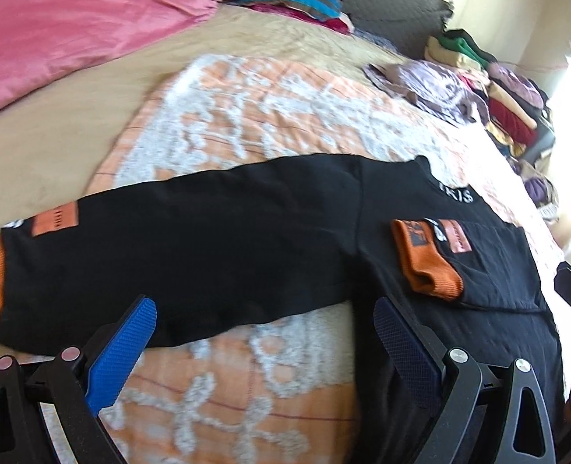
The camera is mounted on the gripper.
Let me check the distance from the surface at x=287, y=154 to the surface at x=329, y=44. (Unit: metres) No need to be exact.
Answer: 0.89 m.
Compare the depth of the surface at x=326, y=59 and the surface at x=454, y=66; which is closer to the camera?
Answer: The surface at x=326, y=59.
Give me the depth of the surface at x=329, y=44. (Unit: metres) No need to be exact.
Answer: 0.86 m.
